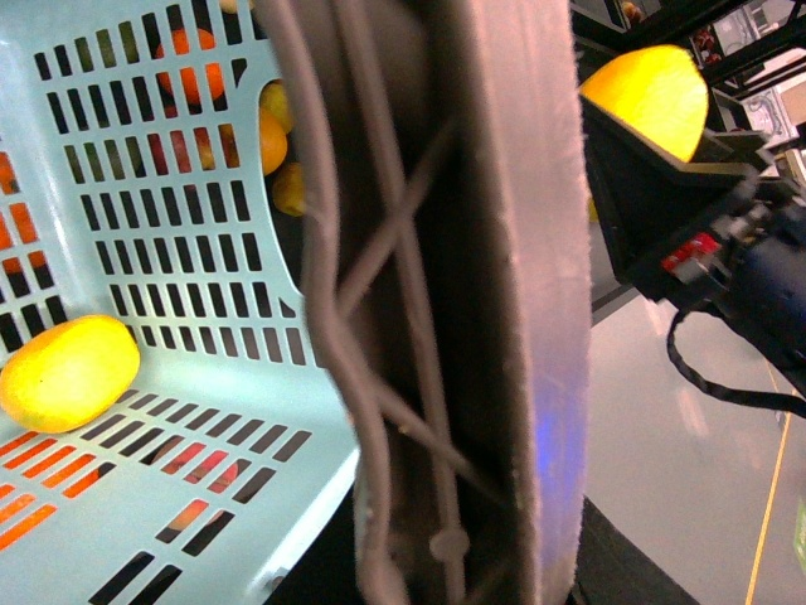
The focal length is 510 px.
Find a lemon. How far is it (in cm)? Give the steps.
Pixel: (71, 372)
Endpoints: (41, 334), (96, 416)
Apparent span = √((96 − 41)² + (416 − 334)²) = 99 px
Real span ≈ 5.5 cm
Distance = focal length × real span / apparent span = 510 × 5.5 / 99 = 28.3 cm
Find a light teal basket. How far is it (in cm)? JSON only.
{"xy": [174, 252], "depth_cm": 29.6}
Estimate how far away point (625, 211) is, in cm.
19.6
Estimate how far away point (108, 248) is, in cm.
31.1
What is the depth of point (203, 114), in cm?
25.4
